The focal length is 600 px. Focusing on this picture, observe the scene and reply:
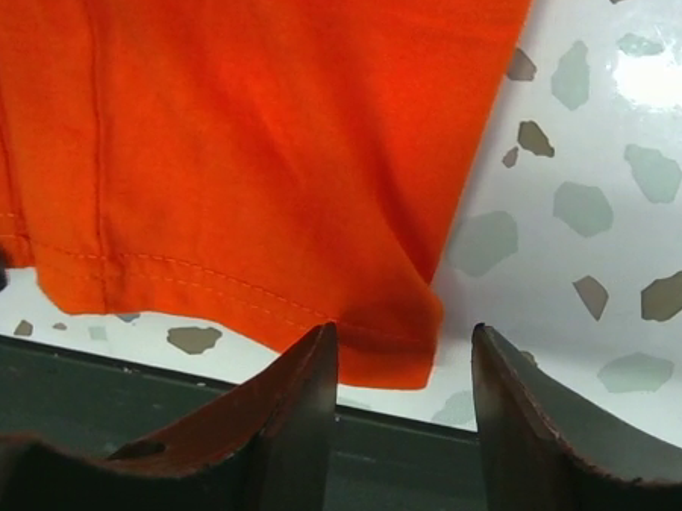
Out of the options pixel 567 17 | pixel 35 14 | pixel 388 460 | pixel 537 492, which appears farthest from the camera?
pixel 388 460

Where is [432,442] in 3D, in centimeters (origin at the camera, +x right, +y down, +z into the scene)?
(2.9, 6.0, 18.7)

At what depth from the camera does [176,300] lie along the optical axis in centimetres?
17.2

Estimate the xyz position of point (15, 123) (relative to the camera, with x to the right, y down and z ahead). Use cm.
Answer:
(-7.6, -3.1, 15.0)

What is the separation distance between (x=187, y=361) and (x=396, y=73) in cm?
11.9

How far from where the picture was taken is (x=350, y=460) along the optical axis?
199mm

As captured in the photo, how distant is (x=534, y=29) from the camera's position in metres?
0.119

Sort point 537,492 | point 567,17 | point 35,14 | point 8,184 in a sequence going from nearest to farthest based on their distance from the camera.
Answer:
point 537,492 → point 567,17 → point 35,14 → point 8,184

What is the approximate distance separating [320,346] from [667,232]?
8.5 cm

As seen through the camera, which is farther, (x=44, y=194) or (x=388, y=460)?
(x=388, y=460)

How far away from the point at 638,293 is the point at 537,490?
8.6 cm

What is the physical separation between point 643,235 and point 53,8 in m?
0.143

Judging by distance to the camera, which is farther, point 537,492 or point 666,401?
point 666,401

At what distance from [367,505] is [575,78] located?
0.158 m

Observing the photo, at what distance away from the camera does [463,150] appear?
132mm

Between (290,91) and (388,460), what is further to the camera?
(388,460)

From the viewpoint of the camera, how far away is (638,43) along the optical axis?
0.377 feet

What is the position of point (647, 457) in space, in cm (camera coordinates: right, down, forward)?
(3.7, 2.5, 6.8)

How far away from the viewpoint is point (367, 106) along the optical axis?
132mm

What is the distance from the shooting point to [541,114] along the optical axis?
0.128 m

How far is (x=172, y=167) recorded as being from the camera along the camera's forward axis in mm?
153

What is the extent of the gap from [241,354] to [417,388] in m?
0.057

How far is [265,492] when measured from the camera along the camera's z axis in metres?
0.079
